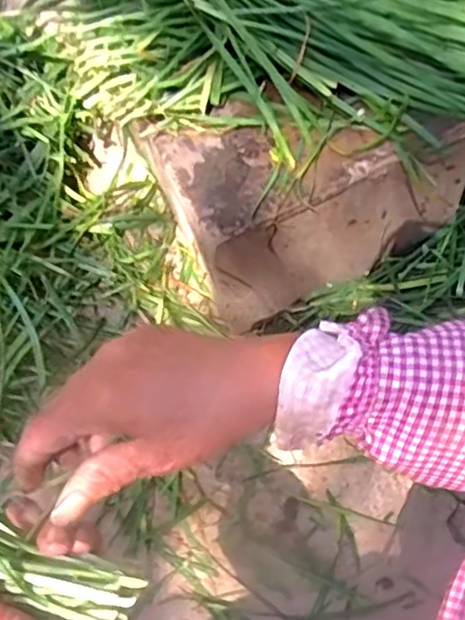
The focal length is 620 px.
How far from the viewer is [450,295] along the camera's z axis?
2.241 feet

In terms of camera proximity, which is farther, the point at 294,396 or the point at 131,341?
the point at 131,341

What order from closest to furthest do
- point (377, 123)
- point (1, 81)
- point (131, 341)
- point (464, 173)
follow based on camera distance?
point (131, 341) → point (377, 123) → point (464, 173) → point (1, 81)

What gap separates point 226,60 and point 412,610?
560mm

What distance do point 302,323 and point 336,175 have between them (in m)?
0.212

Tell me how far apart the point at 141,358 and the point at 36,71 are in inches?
26.59

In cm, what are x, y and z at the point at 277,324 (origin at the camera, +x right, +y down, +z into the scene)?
(5.4, 2.0, 74.1)

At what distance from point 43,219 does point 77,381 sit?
1.850 feet

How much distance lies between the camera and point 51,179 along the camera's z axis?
32.98 inches

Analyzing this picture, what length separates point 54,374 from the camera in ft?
2.485

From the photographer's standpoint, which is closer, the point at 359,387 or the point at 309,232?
the point at 359,387

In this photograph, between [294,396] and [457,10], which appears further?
[457,10]

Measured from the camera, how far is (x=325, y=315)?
74.0 centimetres

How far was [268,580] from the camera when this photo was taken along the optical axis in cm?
63.2

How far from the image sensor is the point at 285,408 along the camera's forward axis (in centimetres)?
28.3

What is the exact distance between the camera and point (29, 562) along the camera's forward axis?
0.999 ft

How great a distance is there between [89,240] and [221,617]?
1.557ft

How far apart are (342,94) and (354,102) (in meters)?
0.013

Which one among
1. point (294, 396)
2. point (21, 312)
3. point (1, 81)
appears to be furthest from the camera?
point (1, 81)

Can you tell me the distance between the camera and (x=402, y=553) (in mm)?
620

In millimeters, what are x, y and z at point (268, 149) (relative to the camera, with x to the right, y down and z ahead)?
(36, -144, 599)

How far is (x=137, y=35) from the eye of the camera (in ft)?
1.925

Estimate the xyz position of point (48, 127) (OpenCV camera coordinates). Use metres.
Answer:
(-0.218, -0.215, 0.829)
